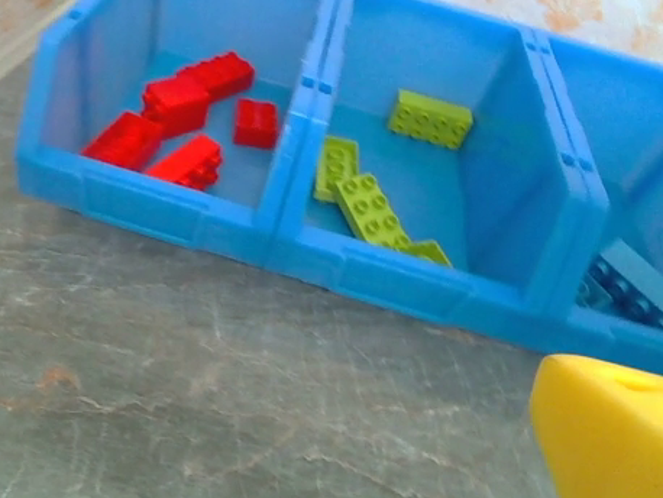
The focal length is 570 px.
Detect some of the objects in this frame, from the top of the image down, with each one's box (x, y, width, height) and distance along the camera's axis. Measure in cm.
red toy brick: [178, 51, 77, 50], 47.1 cm
red toy brick: [142, 75, 68, 63], 41.4 cm
green toy brick: [388, 90, 85, 59], 47.6 cm
red toy brick: [233, 98, 46, 51], 44.3 cm
red toy brick: [81, 111, 83, 60], 38.8 cm
red toy brick: [146, 135, 77, 55], 37.0 cm
green toy brick: [314, 136, 45, 67], 43.2 cm
green toy brick: [334, 174, 77, 78], 38.9 cm
green toy brick: [401, 240, 51, 28], 37.0 cm
blue toy brick: [576, 272, 39, 41], 39.7 cm

